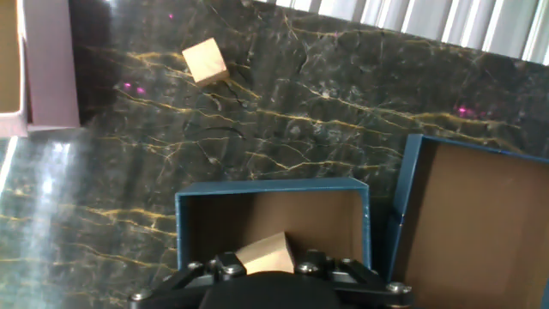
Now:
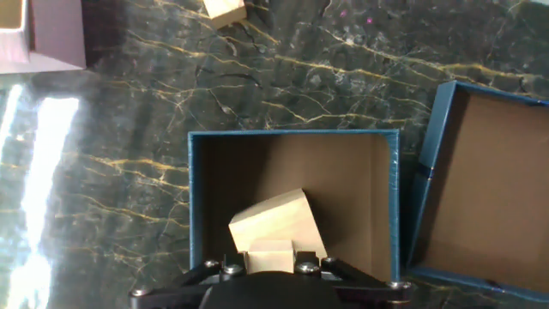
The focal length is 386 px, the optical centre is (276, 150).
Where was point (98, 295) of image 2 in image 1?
out of view
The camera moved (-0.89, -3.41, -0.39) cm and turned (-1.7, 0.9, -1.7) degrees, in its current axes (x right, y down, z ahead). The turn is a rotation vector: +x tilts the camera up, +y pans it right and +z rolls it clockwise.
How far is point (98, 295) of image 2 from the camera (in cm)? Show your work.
Match in image 1: out of view, so can't triangulate
Depth: about 36.5 cm
